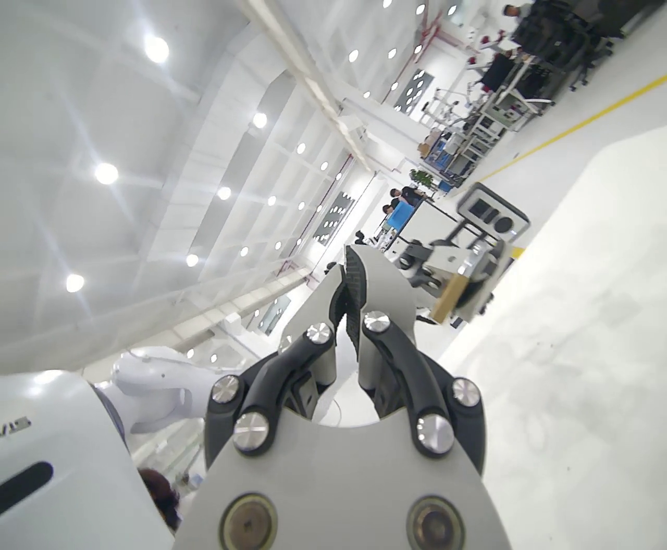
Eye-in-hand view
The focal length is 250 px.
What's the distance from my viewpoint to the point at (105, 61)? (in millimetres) roughly 2222 millimetres
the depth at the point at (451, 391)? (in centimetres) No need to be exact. roughly 8 centimetres
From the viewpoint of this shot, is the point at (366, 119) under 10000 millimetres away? yes
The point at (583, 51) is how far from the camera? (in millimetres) roughly 2840 millimetres
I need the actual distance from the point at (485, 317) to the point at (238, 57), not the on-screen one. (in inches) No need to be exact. roughly 171 inches
